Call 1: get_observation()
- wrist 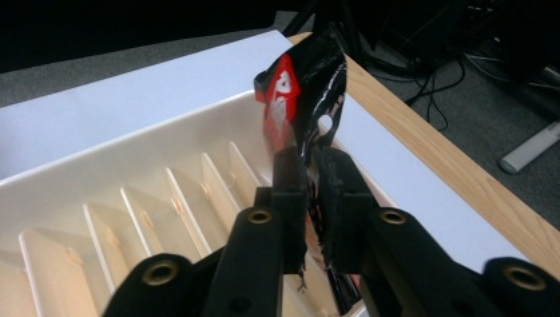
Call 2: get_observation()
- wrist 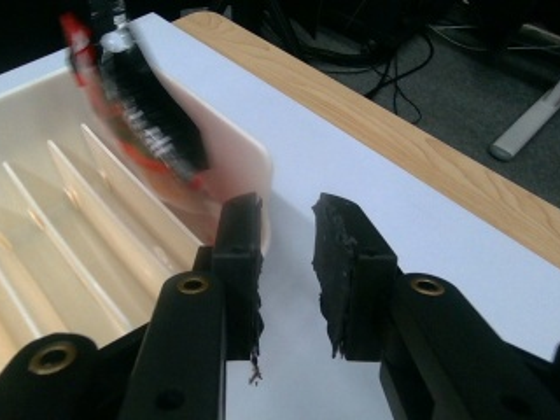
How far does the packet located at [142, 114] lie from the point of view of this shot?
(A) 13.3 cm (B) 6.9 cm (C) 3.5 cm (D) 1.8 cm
(A) 13.3 cm
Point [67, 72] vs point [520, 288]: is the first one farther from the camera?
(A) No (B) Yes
(A) No
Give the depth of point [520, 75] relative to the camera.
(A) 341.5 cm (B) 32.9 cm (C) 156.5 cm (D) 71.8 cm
(C) 156.5 cm
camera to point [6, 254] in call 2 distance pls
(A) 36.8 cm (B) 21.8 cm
(B) 21.8 cm
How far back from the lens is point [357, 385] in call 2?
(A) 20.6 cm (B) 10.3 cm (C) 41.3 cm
(A) 20.6 cm
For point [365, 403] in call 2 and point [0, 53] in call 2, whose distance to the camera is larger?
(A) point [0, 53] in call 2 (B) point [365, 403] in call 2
(A) point [0, 53] in call 2
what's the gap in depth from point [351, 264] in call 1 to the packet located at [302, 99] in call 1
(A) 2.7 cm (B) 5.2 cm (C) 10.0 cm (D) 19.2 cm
(A) 2.7 cm
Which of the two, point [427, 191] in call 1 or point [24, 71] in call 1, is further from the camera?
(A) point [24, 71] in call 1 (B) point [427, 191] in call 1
(A) point [24, 71] in call 1
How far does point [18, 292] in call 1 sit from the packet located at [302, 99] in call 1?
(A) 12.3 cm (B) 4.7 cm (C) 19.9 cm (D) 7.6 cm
(C) 19.9 cm
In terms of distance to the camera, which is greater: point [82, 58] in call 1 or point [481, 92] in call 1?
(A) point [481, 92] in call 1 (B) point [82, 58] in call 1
(A) point [481, 92] in call 1
